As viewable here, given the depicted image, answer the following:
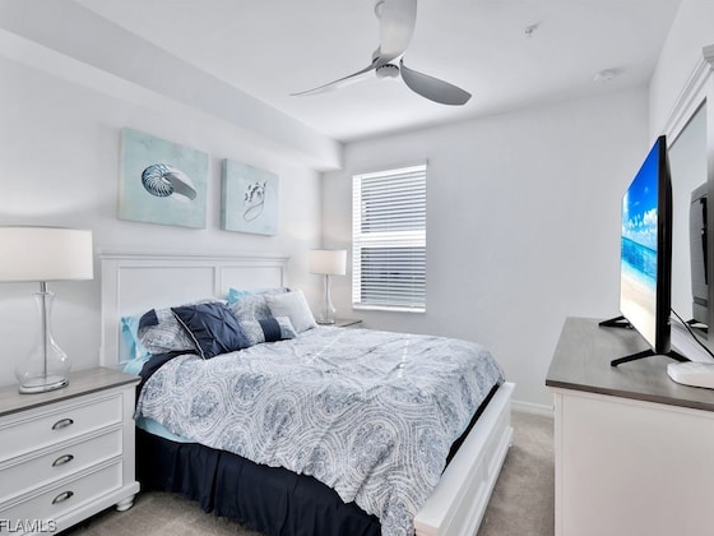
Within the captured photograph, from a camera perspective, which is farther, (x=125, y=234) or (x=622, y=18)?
(x=125, y=234)

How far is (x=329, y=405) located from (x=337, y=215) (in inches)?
120

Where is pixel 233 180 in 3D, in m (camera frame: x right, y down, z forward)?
(-1.08, -0.77, 3.33)

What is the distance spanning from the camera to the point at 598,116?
297 centimetres

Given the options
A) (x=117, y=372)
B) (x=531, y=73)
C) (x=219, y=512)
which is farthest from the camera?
(x=531, y=73)

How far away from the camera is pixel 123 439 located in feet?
6.81

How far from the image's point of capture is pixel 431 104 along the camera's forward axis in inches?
126

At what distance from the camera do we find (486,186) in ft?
11.4

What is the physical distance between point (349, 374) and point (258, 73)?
2255 mm

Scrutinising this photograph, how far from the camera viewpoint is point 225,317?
8.56 feet

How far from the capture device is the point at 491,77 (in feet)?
8.98

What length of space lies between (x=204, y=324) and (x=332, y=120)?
7.50 feet

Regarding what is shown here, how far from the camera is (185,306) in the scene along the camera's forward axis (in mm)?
2532

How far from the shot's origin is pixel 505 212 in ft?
11.1

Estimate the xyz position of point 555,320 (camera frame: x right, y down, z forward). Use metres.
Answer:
(1.73, 0.46, 3.15)

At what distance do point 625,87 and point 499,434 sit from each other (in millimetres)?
2818

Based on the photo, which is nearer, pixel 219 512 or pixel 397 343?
pixel 219 512

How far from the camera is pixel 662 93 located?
226cm

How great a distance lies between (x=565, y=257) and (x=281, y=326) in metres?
2.45

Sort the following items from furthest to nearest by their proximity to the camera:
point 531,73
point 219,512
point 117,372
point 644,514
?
point 531,73 → point 117,372 → point 219,512 → point 644,514

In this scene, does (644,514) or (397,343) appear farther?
(397,343)

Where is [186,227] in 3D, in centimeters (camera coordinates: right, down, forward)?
(-134, -32, 301)

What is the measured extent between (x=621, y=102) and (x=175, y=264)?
374 centimetres
